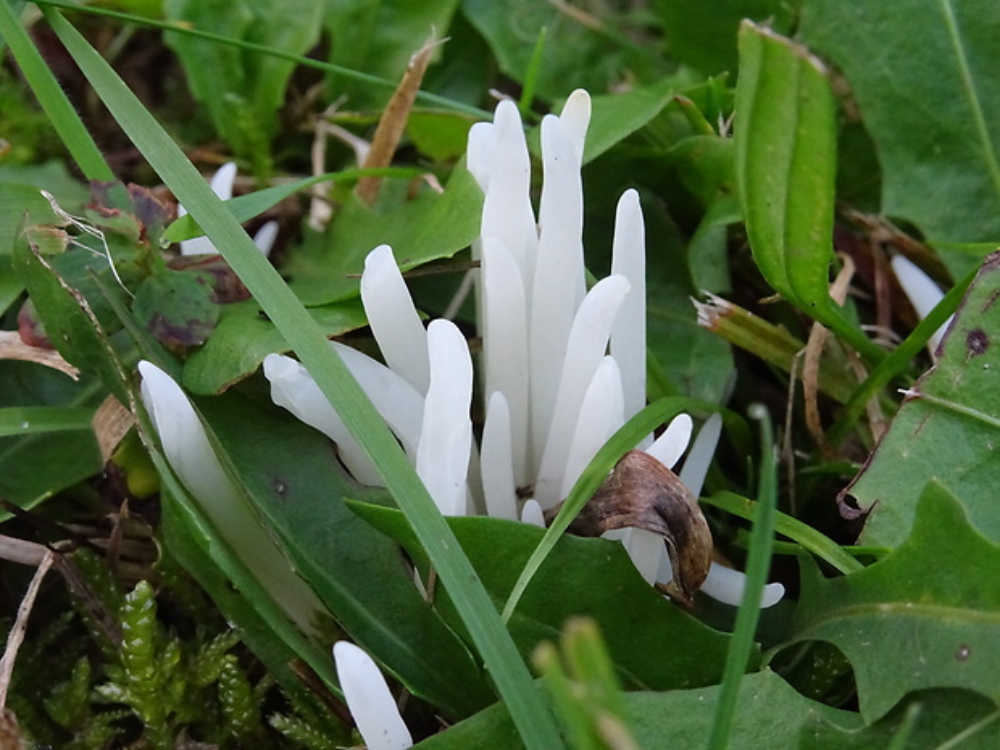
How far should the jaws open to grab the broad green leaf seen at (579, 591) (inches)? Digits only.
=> 0.5
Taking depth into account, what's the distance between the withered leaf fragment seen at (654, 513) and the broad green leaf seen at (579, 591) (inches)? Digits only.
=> 0.4
